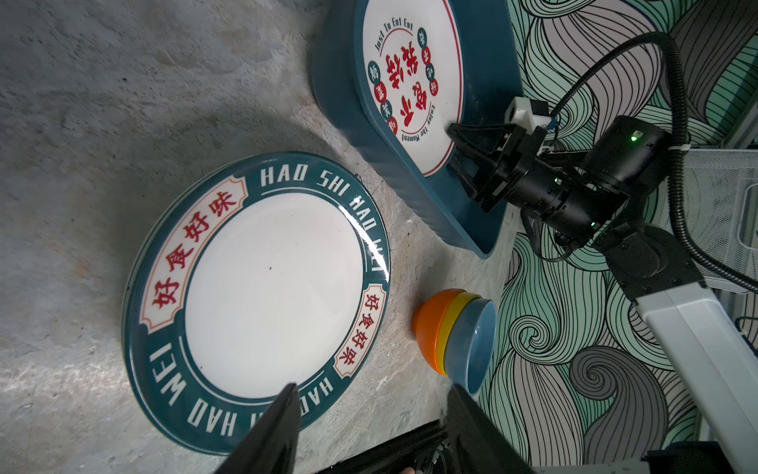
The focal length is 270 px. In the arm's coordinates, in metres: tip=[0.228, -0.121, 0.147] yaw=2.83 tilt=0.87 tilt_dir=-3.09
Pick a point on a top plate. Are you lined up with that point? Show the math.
Top plate: at (259, 287)
Going straight down, the gripper lands at: (227, 300)
Error right in the picture ≈ 0.024 m
Error up in the picture ≈ 0.001 m
Picture right, in the arm's axes = (cos(yaw), sin(yaw)) = (cos(2.83), sin(2.83)) = (-0.952, 0.307)
Picture up, in the arm's axes = (-sin(yaw), cos(yaw)) = (-0.307, -0.952)
Move = error right × picture right + error up × picture up = 0.024 × (-0.952, 0.307) + 0.001 × (-0.307, -0.952) = (-0.023, 0.006) m
Target = tip + move = (0.228, -0.121) + (-0.023, 0.006) = (0.205, -0.115) m
Length of the move = √((-0.023)² + 0.006²) = 0.024 m
Lined up (within 0.02 m)? 0.024 ≥ 0.02, so no
